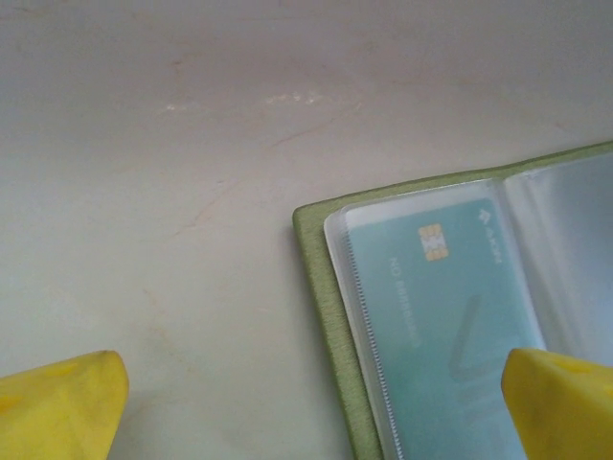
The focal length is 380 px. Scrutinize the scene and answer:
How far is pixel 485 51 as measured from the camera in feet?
0.498

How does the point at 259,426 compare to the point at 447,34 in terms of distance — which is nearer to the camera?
the point at 259,426

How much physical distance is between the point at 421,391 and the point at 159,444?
0.263 feet

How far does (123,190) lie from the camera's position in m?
0.122

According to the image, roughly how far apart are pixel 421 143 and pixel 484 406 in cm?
9.1

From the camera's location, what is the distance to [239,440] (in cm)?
11.6

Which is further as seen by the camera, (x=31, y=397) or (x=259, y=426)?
(x=259, y=426)

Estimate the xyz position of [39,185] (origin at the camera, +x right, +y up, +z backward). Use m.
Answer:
(-0.085, 0.014, -0.118)

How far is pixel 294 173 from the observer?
0.431 feet

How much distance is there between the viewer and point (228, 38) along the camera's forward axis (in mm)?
135

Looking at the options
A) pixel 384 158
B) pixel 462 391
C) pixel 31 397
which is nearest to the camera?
pixel 31 397

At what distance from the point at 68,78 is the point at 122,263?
6.5 centimetres

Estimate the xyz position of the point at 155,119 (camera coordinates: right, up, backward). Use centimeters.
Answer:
(-5.1, 3.7, -12.7)

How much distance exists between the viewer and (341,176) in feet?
0.440

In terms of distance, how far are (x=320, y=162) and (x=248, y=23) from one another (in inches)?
2.29

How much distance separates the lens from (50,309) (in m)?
0.113

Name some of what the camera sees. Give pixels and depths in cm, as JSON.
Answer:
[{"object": "card holder", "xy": [319, 280], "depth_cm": 11.9}]

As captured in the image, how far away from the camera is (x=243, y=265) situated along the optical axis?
124 mm
